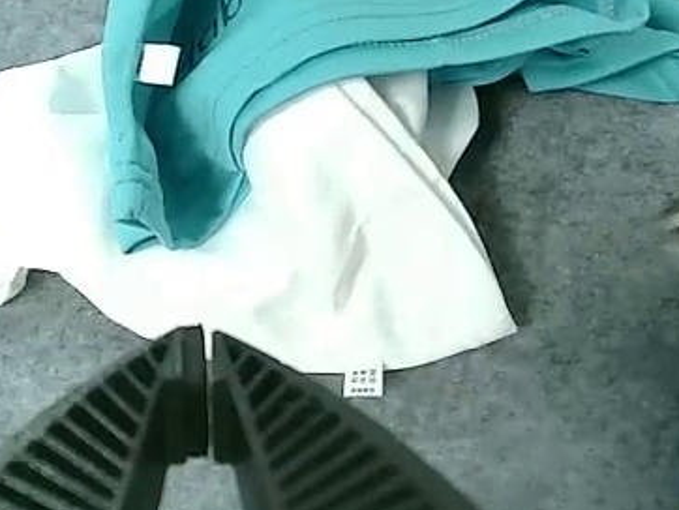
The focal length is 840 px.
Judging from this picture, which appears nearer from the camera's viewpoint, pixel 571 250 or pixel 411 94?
pixel 411 94

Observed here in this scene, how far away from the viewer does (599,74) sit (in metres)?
0.316

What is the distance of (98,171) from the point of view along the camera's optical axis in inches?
12.10

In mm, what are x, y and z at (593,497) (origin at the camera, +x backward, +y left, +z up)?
(-298, -84, -80)

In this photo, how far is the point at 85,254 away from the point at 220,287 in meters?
0.058

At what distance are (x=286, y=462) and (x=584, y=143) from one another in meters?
0.259

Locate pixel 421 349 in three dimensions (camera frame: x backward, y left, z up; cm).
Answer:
(-30.3, -2.8, -3.3)

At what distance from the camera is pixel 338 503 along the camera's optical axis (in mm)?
96

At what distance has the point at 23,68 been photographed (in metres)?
0.346

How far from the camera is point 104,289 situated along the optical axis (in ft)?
1.020

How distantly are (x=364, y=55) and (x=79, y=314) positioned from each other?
16.4cm

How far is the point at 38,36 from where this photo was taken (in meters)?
0.379

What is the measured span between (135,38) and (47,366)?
14.0 centimetres

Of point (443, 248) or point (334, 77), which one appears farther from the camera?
point (443, 248)

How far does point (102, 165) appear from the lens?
307mm

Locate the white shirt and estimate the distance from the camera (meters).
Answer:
(291, 235), 0.279 meters

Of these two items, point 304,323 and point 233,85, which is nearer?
point 233,85

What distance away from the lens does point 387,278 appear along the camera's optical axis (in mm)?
293
